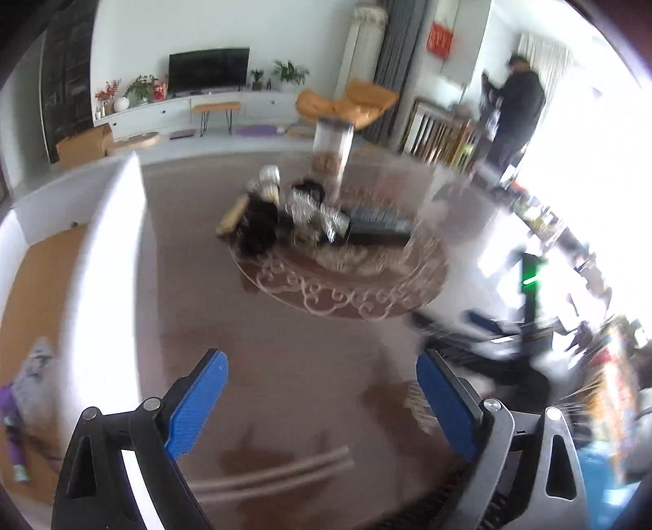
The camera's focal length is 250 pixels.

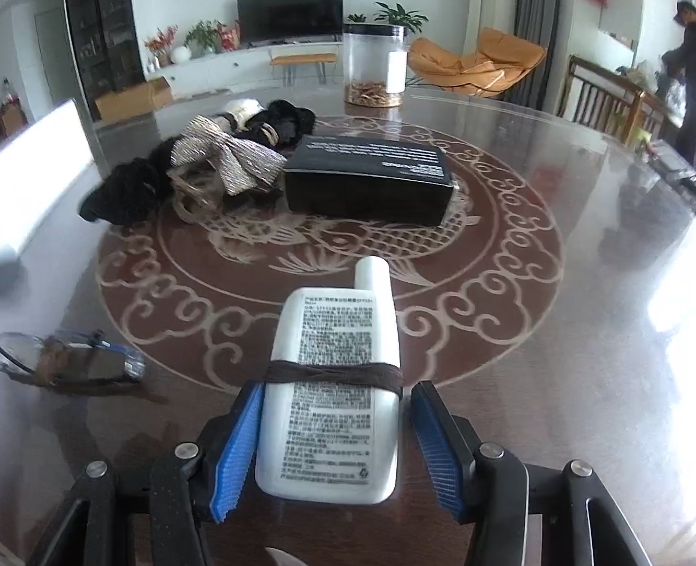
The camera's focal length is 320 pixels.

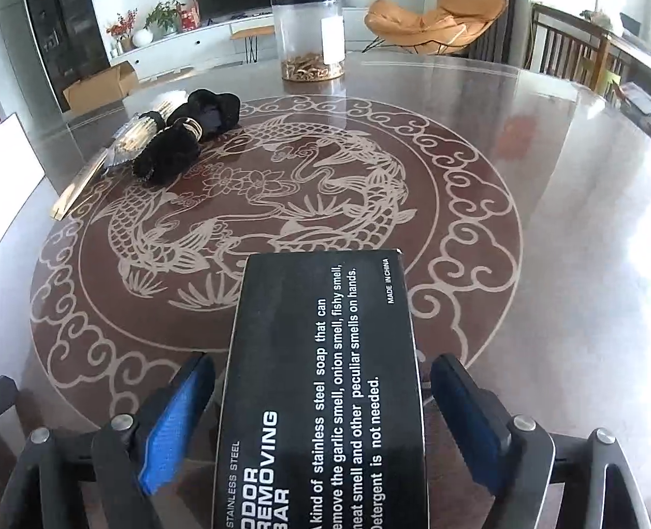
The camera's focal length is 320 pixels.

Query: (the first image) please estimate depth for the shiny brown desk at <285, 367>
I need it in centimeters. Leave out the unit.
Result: 23
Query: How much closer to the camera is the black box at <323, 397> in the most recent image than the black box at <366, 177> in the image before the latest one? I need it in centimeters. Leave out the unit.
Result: 10
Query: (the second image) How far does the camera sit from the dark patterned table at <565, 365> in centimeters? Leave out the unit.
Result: 14
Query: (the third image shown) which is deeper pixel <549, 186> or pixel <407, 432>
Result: pixel <549, 186>
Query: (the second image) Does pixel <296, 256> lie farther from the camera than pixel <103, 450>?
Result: Yes.
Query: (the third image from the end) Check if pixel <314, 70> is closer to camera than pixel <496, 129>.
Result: No.
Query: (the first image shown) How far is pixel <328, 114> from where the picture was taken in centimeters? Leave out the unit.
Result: 173
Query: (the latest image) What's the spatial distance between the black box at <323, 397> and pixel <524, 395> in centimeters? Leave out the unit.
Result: 9
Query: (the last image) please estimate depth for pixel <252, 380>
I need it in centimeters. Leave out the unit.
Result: 9
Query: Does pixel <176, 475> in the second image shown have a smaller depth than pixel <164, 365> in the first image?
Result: Yes.
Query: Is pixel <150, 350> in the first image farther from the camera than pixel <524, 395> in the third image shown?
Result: Yes.
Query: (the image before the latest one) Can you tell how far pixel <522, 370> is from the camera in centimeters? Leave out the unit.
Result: 14
